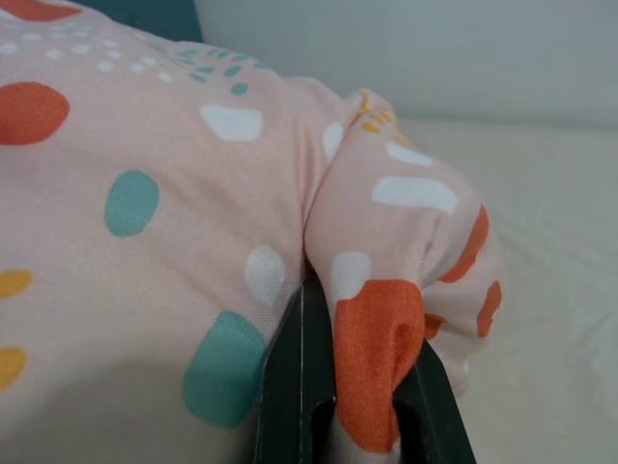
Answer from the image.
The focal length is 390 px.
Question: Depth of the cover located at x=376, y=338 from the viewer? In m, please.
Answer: 0.067m

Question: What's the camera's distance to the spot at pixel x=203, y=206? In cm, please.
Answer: 8.9cm

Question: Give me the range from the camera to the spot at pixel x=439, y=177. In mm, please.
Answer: 106mm

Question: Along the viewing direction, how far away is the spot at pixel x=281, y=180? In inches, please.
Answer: 4.1in

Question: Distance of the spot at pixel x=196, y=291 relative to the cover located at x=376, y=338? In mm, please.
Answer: 39mm

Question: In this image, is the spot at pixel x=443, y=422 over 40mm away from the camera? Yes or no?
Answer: Yes

